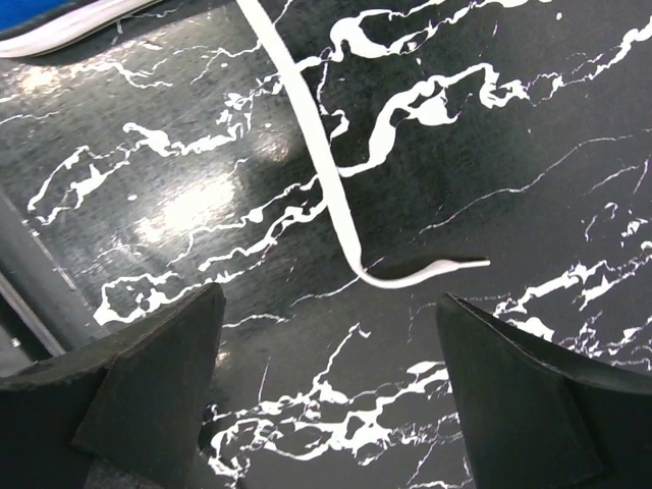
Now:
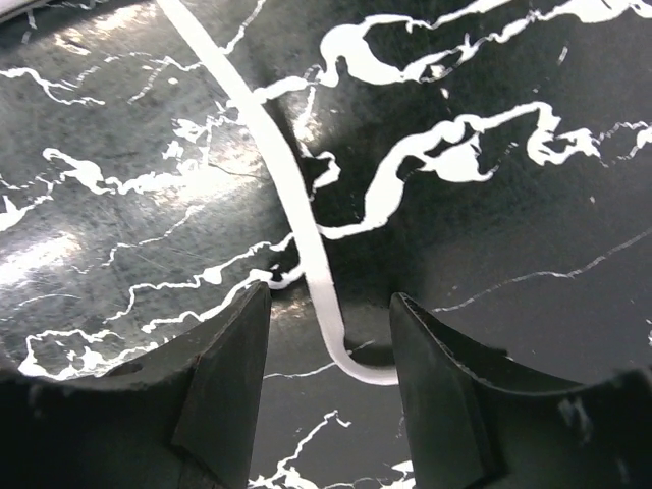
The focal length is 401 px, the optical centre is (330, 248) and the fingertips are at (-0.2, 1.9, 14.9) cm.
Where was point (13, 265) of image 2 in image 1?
[95, 221]
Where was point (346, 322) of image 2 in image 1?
[361, 243]
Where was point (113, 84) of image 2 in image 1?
[179, 70]
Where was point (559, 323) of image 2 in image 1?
[520, 229]
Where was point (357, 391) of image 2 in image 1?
[374, 303]
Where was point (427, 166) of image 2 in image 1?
[411, 115]
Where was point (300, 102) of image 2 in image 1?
[317, 74]
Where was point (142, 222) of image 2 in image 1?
[199, 176]
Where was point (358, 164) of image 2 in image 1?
[361, 117]
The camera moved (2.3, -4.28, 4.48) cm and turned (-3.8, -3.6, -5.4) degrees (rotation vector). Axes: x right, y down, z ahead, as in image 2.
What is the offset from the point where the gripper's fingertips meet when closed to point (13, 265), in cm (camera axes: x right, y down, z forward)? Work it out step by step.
Same point in image 1: (95, 221)
Lens distortion: small
Without the rotation = (95, 221) rotated by (3.8, 3.6, 5.4) degrees = (131, 175)
Parallax in x = 131 − 13 = 118 px
Pixels from centre = 131 − 330 = -199 px
Depth = (focal length × move right − pixels from centre × move ahead) ÷ parallax = (401 × 2.3 − (-199) × 4.48) ÷ 118 = (922.3 − (-891.52)) ÷ 118 = 1813.82 ÷ 118 = 15.4 cm
Right of the camera ≈ -12.4 cm
Down from the camera ≈ 0.6 cm
From the fingertips = (right, down, depth) − fingertips = (-12.4, 0.6, 15.4) − (-0.2, 1.9, 14.9) = (-12.2, -1.3, 0.5) cm
If I closed now, would that point be between the fingertips? no
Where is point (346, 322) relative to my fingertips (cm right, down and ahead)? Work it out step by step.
Same point in image 1: (361, 243)
Lens distortion: small
Without the rotation = (361, 243) rotated by (3.8, 3.6, 5.4) degrees = (388, 220)
Parallax in y = 220 − 322 = -102 px
Pixels from centre = 220 − 248 = -28 px
Depth = (focal length × move down − pixels from centre × move ahead) ÷ parallax = (401 × (-4.28) − (-28) × 4.48) ÷ (-102) = (-1716.28 − (-125.44)) ÷ (-102) = -1590.84 ÷ (-102) = 15.6 cm
Right of the camera = (x − centre x) × depth ÷ focal length = (346 − 330) × 15.6 ÷ 401 = 0.6 cm
Down from the camera = (y − centre y) × depth ÷ focal length = (322 − 248) × 15.6 ÷ 401 = 2.9 cm
From the fingertips = (right, down, depth) − fingertips = (0.6, 2.9, 15.6) − (-0.2, 1.9, 14.9) = (0.8, 1.0, 0.7) cm
If I closed now, would that point be between the fingertips? maybe
